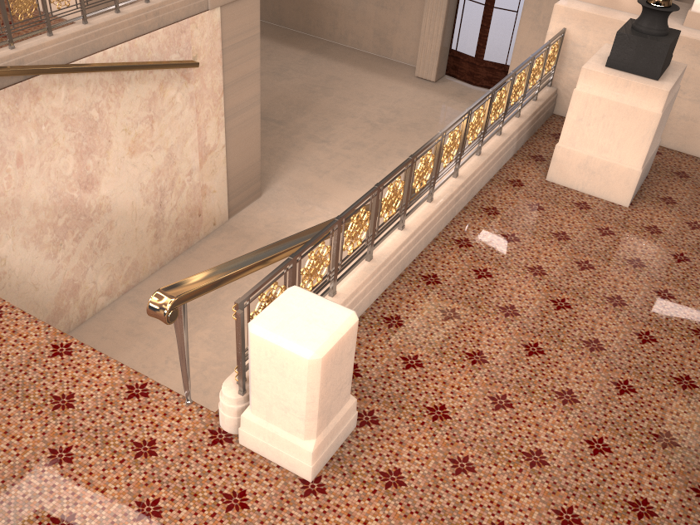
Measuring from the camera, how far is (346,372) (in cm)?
347

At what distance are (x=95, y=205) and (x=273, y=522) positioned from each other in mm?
5830

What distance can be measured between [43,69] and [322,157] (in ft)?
20.1

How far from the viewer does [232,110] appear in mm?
9956

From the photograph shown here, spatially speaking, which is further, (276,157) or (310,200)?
(276,157)

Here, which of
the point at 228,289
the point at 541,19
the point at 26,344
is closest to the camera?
the point at 26,344

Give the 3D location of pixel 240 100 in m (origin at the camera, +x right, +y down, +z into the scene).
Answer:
(-1.46, -2.15, 10.04)

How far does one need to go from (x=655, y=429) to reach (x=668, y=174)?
318 centimetres

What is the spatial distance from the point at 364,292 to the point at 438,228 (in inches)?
42.8

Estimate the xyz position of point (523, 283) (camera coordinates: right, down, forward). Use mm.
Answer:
(1186, 146, 5007)

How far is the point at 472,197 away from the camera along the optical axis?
586 cm

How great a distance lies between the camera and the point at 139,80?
27.1 feet

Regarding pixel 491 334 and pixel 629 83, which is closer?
pixel 491 334

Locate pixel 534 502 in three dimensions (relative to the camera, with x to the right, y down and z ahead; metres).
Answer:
(0.92, 1.19, 3.53)

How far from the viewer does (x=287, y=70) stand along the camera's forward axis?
50.4 feet

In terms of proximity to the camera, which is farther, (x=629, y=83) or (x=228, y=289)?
(x=228, y=289)

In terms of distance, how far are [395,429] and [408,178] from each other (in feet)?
5.49

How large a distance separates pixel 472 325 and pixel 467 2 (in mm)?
11614

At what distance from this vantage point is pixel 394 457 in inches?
145

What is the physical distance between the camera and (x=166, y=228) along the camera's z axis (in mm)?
9537

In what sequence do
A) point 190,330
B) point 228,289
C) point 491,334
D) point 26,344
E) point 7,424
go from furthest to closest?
1. point 228,289
2. point 190,330
3. point 491,334
4. point 26,344
5. point 7,424

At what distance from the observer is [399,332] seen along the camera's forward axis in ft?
14.7

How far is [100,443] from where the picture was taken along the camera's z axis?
3.62 m
